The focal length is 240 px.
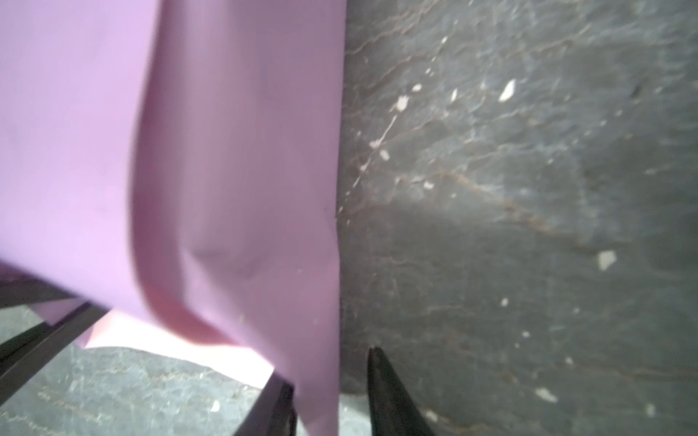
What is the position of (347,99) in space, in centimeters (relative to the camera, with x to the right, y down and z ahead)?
(0.5, -4.9, 10.8)

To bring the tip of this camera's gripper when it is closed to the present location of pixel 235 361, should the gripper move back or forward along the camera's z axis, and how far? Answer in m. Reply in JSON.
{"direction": "forward", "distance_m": 0.032}

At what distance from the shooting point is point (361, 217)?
0.347 ft

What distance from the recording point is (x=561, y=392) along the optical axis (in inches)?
3.31

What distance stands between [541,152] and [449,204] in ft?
0.11

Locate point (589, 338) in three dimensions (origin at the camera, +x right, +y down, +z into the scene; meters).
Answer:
(0.086, 0.037, 0.082)

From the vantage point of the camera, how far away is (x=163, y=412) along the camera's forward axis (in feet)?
0.47

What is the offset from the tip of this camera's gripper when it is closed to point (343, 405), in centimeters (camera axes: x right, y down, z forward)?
(0.5, 2.7, 1.4)

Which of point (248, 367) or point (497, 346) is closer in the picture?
point (497, 346)

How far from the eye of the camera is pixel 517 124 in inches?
3.46

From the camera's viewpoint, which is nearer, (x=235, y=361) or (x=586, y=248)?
(x=586, y=248)

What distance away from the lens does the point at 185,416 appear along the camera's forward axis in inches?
5.47

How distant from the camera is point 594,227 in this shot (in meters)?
0.08

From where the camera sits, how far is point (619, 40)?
3.11 inches

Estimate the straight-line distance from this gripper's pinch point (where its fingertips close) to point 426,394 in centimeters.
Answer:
4.1

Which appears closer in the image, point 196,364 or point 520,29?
point 520,29

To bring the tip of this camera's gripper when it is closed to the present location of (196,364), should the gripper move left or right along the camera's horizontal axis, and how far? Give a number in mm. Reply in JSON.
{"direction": "left", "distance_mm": 75}

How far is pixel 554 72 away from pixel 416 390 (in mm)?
121

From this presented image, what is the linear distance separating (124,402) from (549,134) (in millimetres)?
260

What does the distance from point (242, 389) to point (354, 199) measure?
0.11 metres

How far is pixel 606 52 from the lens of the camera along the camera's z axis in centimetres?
8.0

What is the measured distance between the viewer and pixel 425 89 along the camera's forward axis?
97 millimetres

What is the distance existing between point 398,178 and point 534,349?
75mm

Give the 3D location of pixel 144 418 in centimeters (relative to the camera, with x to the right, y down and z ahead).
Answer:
(-11.7, 11.5, 15.0)

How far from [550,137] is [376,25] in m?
0.08
